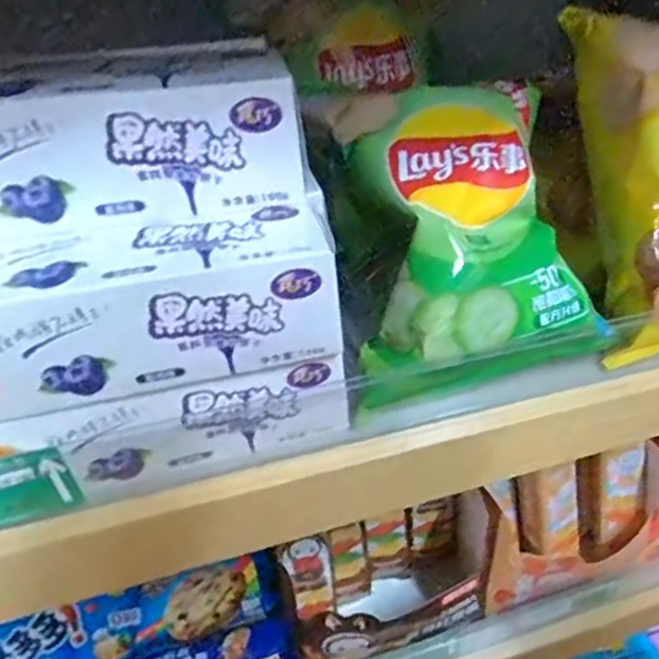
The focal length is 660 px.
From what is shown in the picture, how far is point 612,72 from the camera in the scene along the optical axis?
14.62 inches

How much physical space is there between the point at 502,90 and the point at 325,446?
22.8 centimetres

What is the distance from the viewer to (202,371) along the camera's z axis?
31.2cm

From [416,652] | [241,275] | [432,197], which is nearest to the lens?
[241,275]

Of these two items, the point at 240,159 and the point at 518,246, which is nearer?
the point at 240,159

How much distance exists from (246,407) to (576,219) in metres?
0.252

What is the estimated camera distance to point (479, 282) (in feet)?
1.110

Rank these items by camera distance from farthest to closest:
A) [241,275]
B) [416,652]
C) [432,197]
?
[416,652] > [432,197] > [241,275]

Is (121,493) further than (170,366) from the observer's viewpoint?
Yes

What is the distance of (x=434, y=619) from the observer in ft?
1.630

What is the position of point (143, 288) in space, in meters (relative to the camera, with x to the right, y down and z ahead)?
(-0.072, -0.015, 0.285)

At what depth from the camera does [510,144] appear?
359 millimetres

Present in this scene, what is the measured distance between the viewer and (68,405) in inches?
12.11

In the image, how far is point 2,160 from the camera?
0.299m

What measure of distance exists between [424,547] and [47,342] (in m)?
0.382

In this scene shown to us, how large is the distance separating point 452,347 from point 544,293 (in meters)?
0.062

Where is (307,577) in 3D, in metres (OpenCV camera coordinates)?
(-0.015, 0.183, 0.484)

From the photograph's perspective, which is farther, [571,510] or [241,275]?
[571,510]

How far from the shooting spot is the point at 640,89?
363 mm

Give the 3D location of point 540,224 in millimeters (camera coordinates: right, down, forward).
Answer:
(119, -59, 366)

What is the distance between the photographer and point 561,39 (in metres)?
0.389

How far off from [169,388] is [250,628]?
253 mm

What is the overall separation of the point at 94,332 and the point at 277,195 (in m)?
0.102
